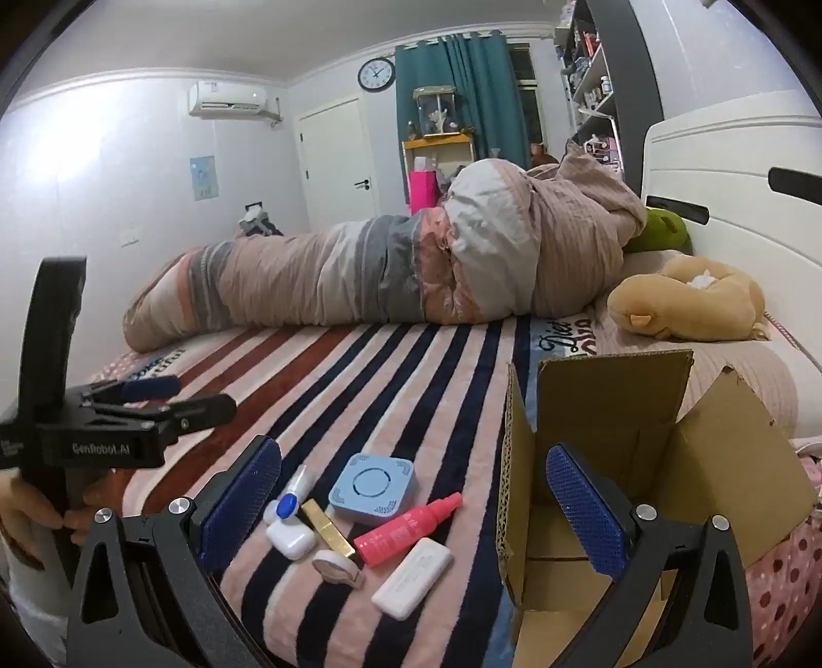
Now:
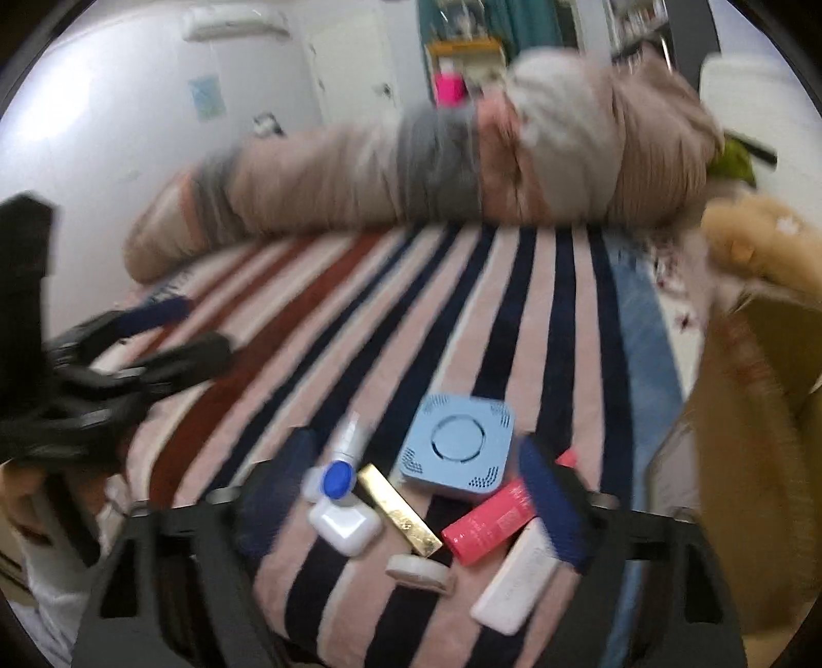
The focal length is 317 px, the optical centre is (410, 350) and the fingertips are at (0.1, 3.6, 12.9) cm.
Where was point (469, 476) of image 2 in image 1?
[375, 506]
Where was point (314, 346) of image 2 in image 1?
[279, 419]
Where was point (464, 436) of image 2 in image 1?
[376, 481]
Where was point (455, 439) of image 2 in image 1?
[369, 482]
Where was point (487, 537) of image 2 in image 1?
[383, 545]
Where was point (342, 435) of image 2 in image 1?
[294, 480]
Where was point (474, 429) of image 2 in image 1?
[383, 476]
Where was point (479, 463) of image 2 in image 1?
[383, 498]
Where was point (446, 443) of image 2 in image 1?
[362, 485]
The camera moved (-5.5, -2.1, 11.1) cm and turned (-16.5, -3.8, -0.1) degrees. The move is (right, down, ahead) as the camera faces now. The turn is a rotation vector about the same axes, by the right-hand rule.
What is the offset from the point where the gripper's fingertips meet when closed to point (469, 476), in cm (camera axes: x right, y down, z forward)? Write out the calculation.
Same point in image 1: (375, 506)
Lens distortion: too large to triangulate
Depth ≈ 20.3 cm
Right of the camera ≈ 4.0 cm
Down from the camera ≈ 8.7 cm
From the fingertips = (right, down, depth) - fingertips = (4.0, 8.7, 20.3) - (0.1, 3.6, 12.9) = (3.9, 5.1, 7.4) cm
If I closed now, would that point be between the fingertips? no
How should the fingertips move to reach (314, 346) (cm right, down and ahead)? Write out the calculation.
Same point in image 1: (279, 419)
Lens distortion: too large to triangulate
Depth ≈ 36.9 cm
Right of the camera ≈ -11.6 cm
Down from the camera ≈ -0.5 cm
From the fingertips = (right, down, depth) - fingertips = (-11.6, -0.5, 36.9) - (0.1, 3.6, 12.9) = (-11.7, -4.1, 24.0) cm
If I closed now, would that point be between the fingertips? no
